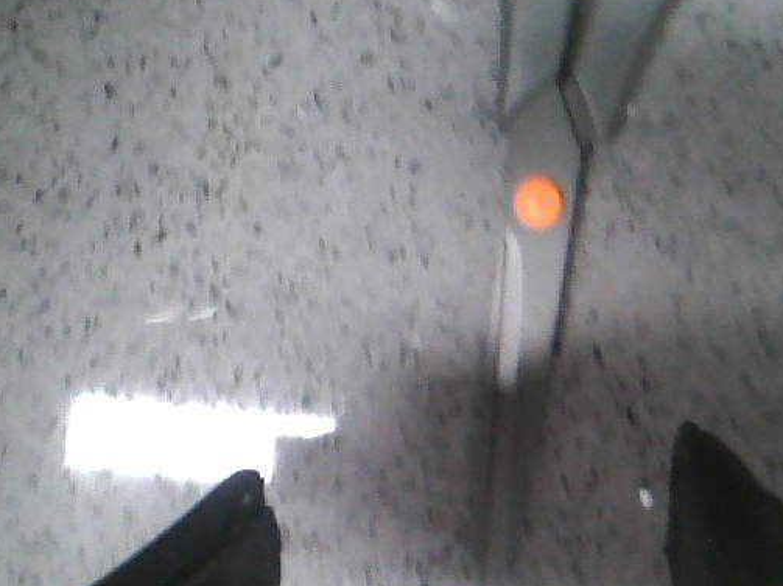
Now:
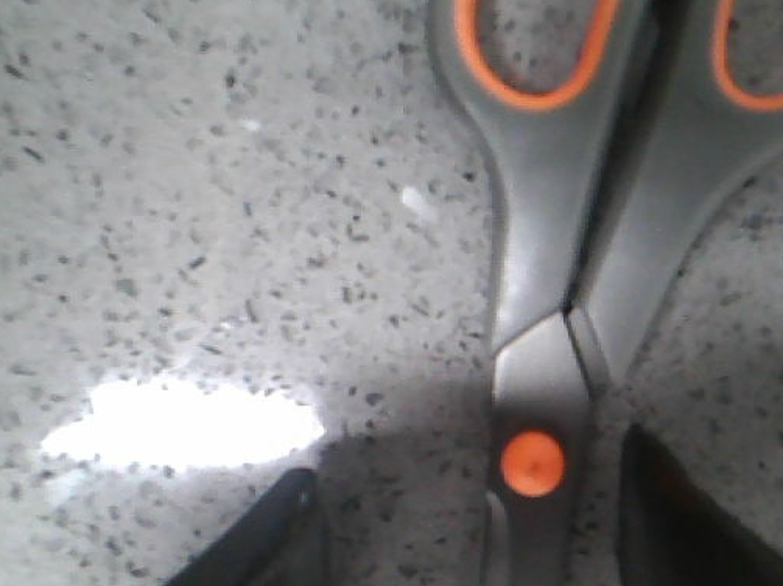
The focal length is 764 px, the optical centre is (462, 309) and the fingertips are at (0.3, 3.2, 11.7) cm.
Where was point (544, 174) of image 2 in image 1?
out of view
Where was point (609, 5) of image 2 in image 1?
out of view
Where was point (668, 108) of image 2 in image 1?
out of view
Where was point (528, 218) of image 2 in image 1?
[529, 15]
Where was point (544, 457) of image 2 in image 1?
[546, 197]
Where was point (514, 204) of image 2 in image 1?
[518, 6]
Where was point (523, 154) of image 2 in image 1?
out of view
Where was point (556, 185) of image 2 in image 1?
out of view
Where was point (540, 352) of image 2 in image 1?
[541, 116]
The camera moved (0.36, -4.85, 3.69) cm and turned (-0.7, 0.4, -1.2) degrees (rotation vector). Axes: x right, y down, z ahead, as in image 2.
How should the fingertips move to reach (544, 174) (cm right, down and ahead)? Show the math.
Same point in image 1: out of view, so can't triangulate
Depth ≈ 11.7 cm
Right of the camera = (x − centre x) × depth ÷ focal length = (544 − 462) × 11.7 ÷ 764 = 1.3 cm
Down from the camera = (y − centre y) × depth ÷ focal length = (174 − 309) × 11.7 ÷ 764 = -2.1 cm
From the fingertips = (right, down, depth) − fingertips = (1.3, -2.1, 11.7) − (0.3, 3.2, 11.7) = (1.0, -5.3, 0.0) cm
Would the fingertips close on that exact spot? no
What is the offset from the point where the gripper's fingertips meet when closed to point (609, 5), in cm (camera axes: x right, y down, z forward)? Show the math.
Same point in image 1: out of view, so can't triangulate
Depth ≈ 11.5 cm
Right of the camera = (x − centre x) × depth ÷ focal length = (609 − 462) × 11.5 ÷ 764 = 2.2 cm
Down from the camera = (y − centre y) × depth ÷ focal length = (5 − 309) × 11.5 ÷ 764 = -4.6 cm
From the fingertips = (right, down, depth) − fingertips = (2.2, -4.6, 11.5) − (0.3, 3.2, 11.7) = (1.9, -7.8, -0.2) cm
Would the fingertips close on that exact spot? no
